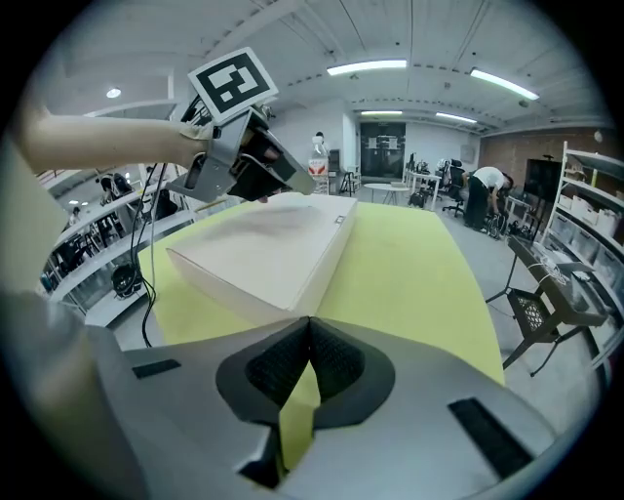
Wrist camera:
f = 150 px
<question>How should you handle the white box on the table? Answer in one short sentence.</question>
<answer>Grip it gently by an edge so the box doesn't get crushed.</answer>
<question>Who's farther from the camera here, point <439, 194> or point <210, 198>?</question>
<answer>Point <439, 194></answer>
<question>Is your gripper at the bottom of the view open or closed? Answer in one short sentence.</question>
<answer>Your gripper is closed, with its fingertips meeting.</answer>
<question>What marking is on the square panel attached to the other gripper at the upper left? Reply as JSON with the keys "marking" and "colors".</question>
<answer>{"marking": "square fiducial marker", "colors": ["black", "white"]}</answer>
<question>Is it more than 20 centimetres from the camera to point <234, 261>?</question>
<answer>No</answer>
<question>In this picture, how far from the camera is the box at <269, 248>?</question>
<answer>~16.5 centimetres</answer>
